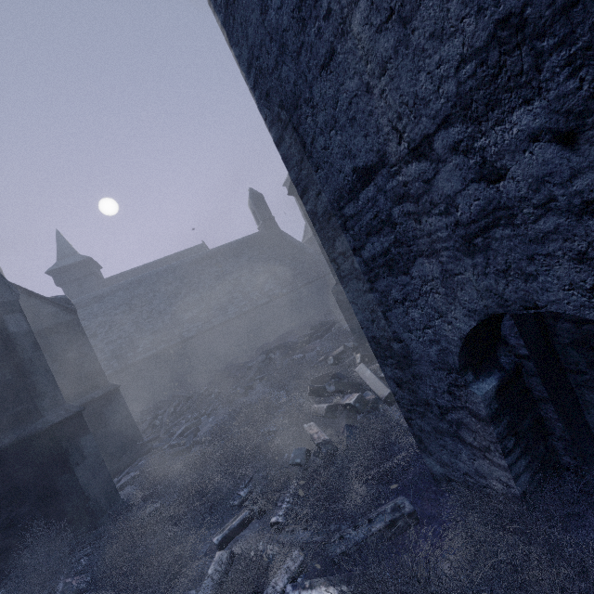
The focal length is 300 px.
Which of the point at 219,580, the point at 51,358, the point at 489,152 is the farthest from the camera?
the point at 51,358

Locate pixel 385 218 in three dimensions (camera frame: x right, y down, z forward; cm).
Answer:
(68, -60, 228)

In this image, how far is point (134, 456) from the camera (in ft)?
27.6

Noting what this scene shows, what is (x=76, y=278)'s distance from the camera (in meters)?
31.8

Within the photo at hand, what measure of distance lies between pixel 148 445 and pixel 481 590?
30.1ft

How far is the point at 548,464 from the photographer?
241 centimetres

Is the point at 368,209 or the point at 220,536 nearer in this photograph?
the point at 368,209

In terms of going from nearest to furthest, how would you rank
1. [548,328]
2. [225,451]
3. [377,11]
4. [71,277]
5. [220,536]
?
[377,11] → [548,328] → [220,536] → [225,451] → [71,277]

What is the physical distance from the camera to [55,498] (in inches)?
202

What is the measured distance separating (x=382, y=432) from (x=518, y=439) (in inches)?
83.2

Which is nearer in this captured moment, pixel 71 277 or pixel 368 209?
pixel 368 209

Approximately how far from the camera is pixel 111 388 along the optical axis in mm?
8555

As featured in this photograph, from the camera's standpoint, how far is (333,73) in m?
2.14

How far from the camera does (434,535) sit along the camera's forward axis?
9.13 feet

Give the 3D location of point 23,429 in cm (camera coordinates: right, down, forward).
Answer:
(-474, 229, 515)

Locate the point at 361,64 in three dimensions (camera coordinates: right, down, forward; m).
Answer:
(0.41, -1.49, 1.91)

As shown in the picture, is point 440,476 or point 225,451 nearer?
point 440,476

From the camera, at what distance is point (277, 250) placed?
24.9 metres

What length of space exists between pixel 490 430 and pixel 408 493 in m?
1.67

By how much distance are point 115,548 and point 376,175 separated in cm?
598

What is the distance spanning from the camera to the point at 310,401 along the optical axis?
652 cm

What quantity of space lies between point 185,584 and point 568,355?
4.46m

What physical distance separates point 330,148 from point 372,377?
4399 millimetres
